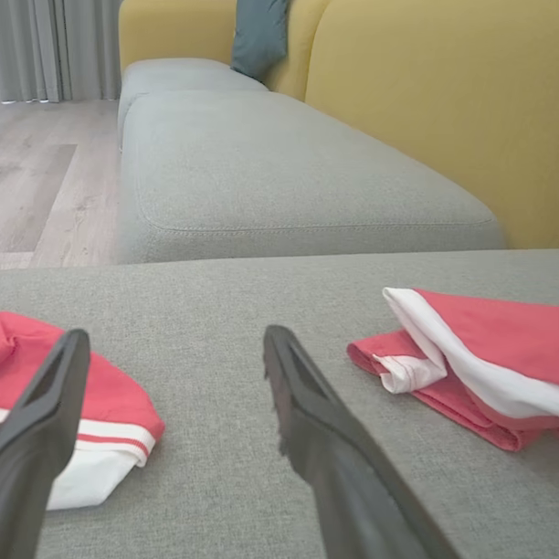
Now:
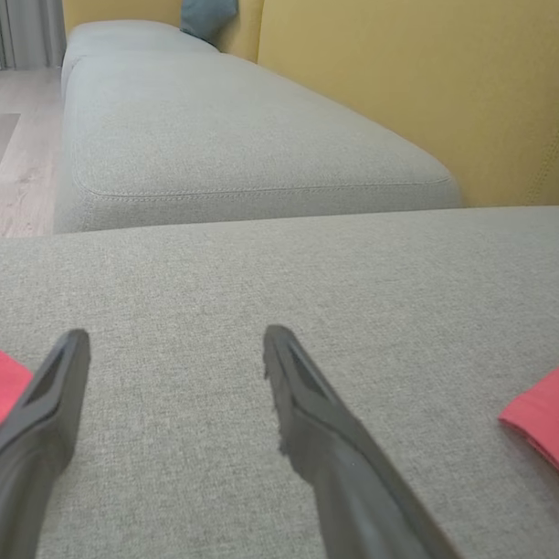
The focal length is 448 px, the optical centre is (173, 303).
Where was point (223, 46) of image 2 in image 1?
[272, 84]
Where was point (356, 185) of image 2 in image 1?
[400, 225]
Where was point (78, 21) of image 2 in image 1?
[133, 58]
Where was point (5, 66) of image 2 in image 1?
[63, 98]
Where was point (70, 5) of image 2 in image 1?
[126, 42]
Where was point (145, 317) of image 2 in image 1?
[215, 339]
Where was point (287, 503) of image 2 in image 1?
hidden
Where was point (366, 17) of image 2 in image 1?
[413, 63]
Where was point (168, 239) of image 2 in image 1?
[229, 272]
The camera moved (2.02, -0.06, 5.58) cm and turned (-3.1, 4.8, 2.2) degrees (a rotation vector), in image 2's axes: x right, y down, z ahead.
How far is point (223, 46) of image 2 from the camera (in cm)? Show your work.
Same point in image 1: (272, 84)
Lens distortion: small
Without the rotation = (272, 84) rotated by (3.1, -4.8, -2.2) degrees = (227, 54)
Shift in y = 54 − 46 = 8 px, too small to triangulate
Estimated depth ≈ 170.0 cm
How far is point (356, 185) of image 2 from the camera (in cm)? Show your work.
Same point in image 1: (400, 225)
Lens distortion: small
Without the rotation = (400, 225) rotated by (3.1, -4.8, -2.2) degrees = (353, 195)
Shift in y = 195 − 185 = 10 px
Pixels from centre = 195 − 303 = -108 px
Depth = (focal length × move down − pixels from centre × move ahead) / shift = (448 × (-0.06) − (-108) × 5.58) / 10 = (-26.88 − (-602.64)) / 10 = 575.76 / 10 = 57.6 cm
